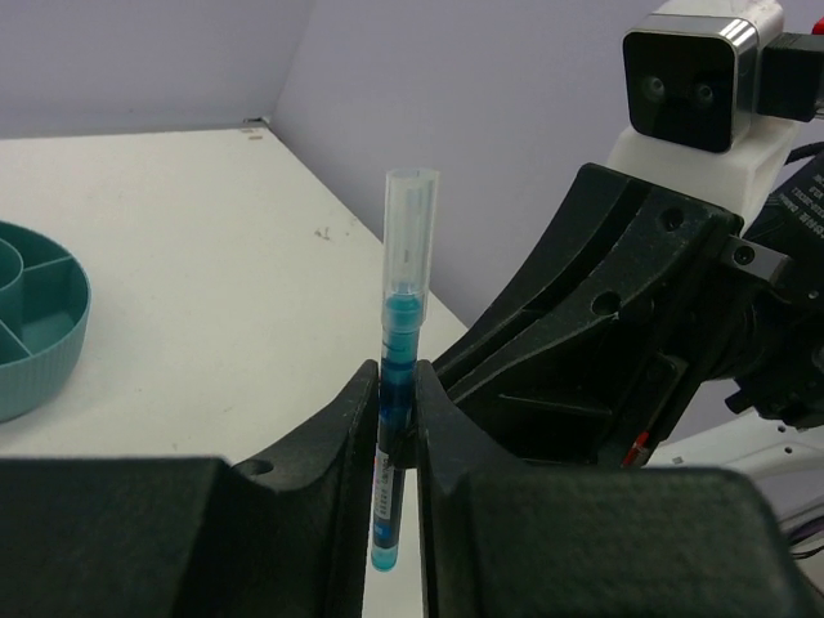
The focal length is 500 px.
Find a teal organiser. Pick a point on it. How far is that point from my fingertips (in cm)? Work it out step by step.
Where the fingertips would meet: at (392, 396), depth ~ 14.8 cm
Teal organiser: at (44, 283), depth ~ 40.2 cm
Ahead = object depth - fingertip depth = 40.2 - 14.8 = 25.4 cm
Right of the fingertips ~ -29.6 cm
Down from the fingertips ~ -4.8 cm
Straight-line distance = sqrt(ahead**2 + right**2 + down**2) = sqrt(25.4**2 + (-29.6)**2 + (-4.8)**2) = 39.3 cm
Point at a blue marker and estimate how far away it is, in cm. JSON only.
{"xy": [410, 187], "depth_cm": 11.1}
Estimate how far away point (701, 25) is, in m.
0.152
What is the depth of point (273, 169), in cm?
81.5
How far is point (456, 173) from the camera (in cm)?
77.7
